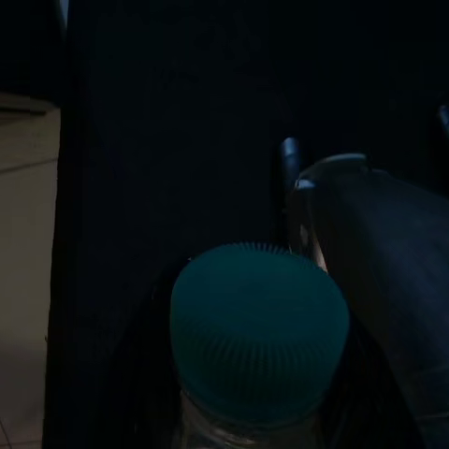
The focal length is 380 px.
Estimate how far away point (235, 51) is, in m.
0.587
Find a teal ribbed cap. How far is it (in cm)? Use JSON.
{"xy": [260, 317], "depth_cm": 6.8}
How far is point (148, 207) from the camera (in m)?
0.640
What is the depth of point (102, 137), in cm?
62.1
